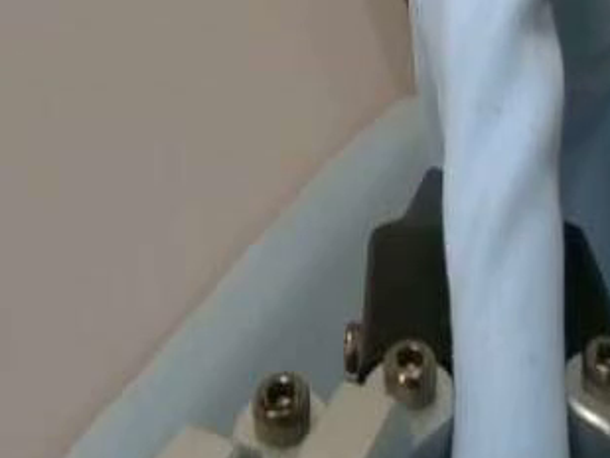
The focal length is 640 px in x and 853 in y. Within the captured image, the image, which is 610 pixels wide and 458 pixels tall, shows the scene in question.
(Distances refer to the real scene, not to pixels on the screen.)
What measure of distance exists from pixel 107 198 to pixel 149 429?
0.19 metres

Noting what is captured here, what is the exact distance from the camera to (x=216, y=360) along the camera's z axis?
64.1 cm

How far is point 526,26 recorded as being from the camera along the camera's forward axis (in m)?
0.10

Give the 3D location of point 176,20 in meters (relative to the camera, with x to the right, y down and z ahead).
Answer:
(-0.141, -0.175, 0.744)

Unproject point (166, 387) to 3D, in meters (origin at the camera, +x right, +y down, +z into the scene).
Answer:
(-0.125, 0.110, 0.619)

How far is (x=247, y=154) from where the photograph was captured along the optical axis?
31.35 inches

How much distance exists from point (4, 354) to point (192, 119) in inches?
10.39

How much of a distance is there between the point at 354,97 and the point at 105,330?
43.5 centimetres

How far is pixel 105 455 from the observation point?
57.8 cm

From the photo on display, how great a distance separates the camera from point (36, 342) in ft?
2.05

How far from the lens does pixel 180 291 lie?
28.60 inches

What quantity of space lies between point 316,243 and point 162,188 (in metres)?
0.17

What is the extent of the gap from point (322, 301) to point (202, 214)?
0.510ft

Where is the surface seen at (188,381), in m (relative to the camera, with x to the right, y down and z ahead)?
(-0.106, 0.107, 0.625)

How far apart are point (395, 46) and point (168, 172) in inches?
17.39

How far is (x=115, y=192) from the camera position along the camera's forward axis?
68.4 centimetres

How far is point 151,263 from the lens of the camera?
0.71m

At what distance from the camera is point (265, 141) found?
81.6cm
